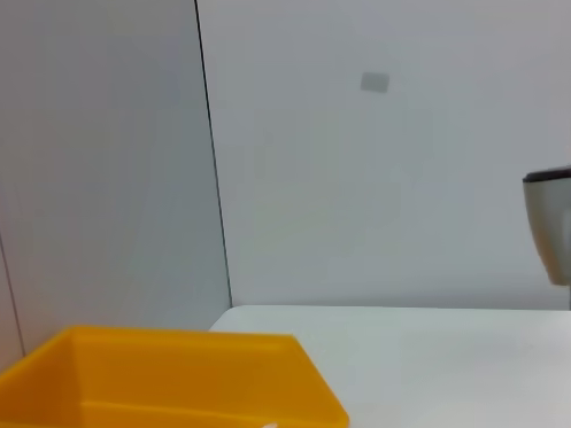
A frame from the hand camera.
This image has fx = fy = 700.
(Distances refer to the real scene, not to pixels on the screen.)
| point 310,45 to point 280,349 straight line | 43 centimeters |
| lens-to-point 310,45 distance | 80 centimeters |
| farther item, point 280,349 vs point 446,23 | Point 446,23 |
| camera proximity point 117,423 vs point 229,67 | Point 117,423 |
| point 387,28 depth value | 78 centimeters |
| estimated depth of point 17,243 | 48 centimeters |
